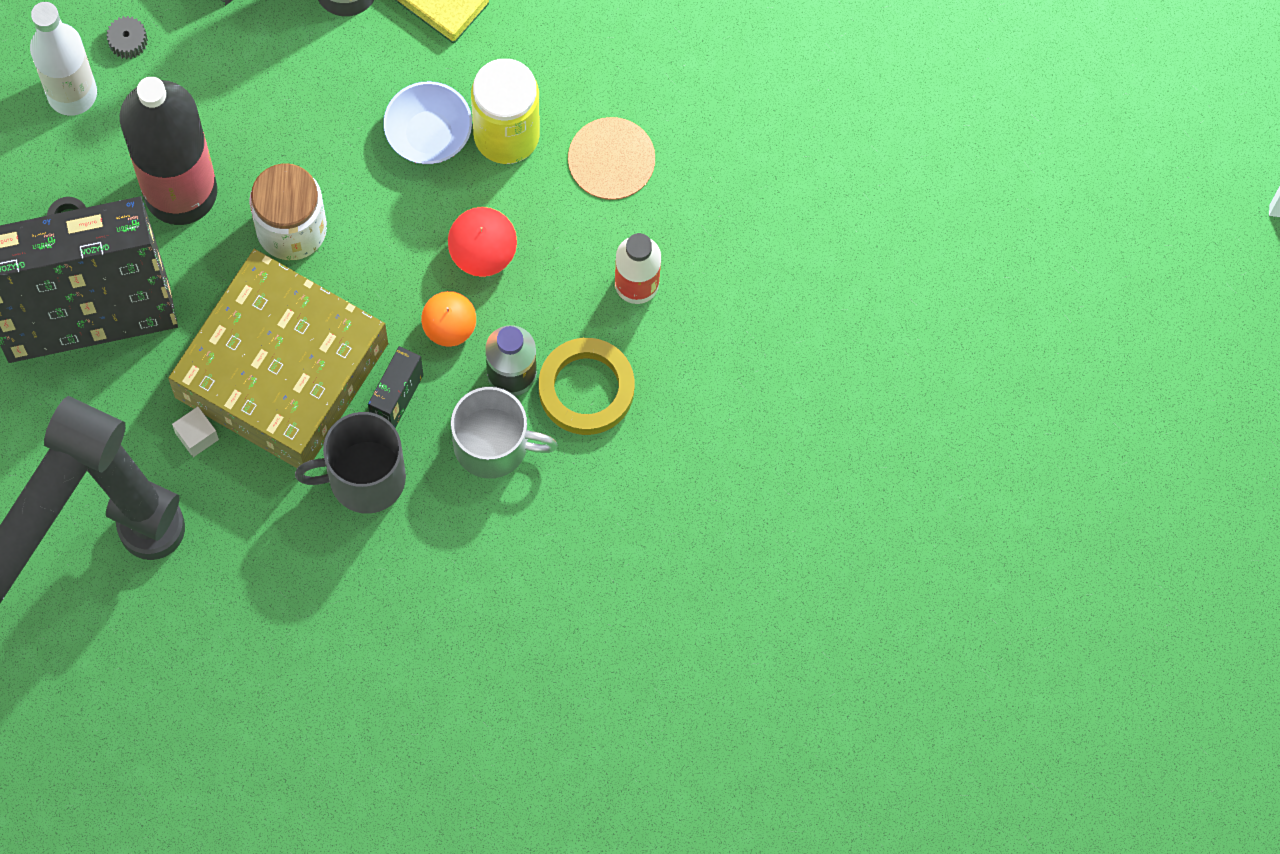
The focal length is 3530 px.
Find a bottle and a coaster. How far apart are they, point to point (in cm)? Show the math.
Bottle: pixel (61, 62), depth ~ 406.8 cm
Coaster: pixel (611, 158), depth ~ 420.1 cm
Offset in the image plane ~ 64.1 cm
Depth offset = 420.1 - 406.8 = 13.3 cm
Total distance = sqrt(offset in the image plane**2 + depth offset**2) = sqrt(64.1**2 + 13.3**2) = 65.5 cm
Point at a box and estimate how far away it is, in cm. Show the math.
Position in the image: (397, 386)
Opposite edges: (381, 415), (414, 353)
Apparent size = sqrt((414 - 381)**2 + (415 - 353)**2) = 70 px
Actual size ~ 8.2 cm
Depth = focal length * actual size / apparent size = 3530 * 8.2 / 70 = 413.5 cm
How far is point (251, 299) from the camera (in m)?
4.063
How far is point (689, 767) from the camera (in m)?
3.991
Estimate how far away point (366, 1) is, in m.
4.236
